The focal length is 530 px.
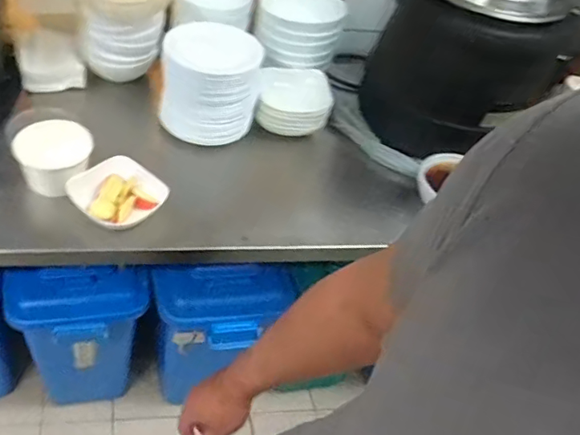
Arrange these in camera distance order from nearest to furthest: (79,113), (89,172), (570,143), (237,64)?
(570,143), (89,172), (237,64), (79,113)

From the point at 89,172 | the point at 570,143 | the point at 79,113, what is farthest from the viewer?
the point at 79,113

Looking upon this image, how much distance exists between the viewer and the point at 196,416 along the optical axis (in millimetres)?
745

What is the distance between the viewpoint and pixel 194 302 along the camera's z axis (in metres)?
1.26

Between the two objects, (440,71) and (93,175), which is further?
(440,71)

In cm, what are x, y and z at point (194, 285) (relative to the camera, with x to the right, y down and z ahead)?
(-23.9, 16.4, 126.0)

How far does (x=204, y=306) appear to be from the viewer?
1275mm

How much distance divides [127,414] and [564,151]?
5.678 ft

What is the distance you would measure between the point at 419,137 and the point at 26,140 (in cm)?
90.1

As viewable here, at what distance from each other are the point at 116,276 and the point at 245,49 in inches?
23.23

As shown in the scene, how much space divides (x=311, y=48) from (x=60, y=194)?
27.88 inches

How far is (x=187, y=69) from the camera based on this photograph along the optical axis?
1.03 meters

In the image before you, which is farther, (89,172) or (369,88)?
(369,88)

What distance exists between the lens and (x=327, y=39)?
1.32m

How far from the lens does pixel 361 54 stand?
1.70 metres

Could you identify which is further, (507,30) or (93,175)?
(507,30)

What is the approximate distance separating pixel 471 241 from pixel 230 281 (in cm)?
105.4

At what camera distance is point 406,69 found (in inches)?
47.28

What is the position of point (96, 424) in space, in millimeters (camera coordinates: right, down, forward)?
(-643, 686, 1645)

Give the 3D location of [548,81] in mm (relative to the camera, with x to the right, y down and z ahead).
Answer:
(516, -285, 1246)

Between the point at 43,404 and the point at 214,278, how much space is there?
84.0 cm

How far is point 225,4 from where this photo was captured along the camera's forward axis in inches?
47.43

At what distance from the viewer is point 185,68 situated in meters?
1.03
